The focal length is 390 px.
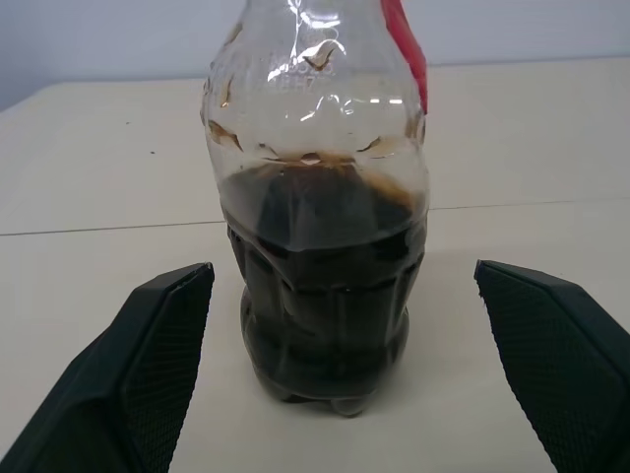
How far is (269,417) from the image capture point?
0.477ft

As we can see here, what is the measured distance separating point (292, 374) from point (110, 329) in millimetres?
83

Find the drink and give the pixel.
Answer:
(323, 286)

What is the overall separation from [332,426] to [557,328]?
0.322 ft

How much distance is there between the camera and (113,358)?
2.37 inches

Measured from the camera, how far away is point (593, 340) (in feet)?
0.20

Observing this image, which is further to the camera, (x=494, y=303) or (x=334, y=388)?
(x=334, y=388)

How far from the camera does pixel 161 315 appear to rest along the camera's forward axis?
0.228ft

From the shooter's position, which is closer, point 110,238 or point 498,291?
point 498,291

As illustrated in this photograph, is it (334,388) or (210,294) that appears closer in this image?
(210,294)

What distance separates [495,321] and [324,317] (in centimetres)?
4.8

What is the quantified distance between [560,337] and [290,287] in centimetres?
6.7

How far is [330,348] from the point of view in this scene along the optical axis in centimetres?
12.9

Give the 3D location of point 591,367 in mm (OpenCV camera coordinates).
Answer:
(45, 21, 62)

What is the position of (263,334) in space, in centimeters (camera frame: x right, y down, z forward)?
(-1.8, 3.4, 13.7)

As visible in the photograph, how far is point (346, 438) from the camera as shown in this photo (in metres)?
0.14

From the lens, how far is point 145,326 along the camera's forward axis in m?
0.07

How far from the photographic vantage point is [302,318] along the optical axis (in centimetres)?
12.1

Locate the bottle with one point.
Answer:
[321, 226]
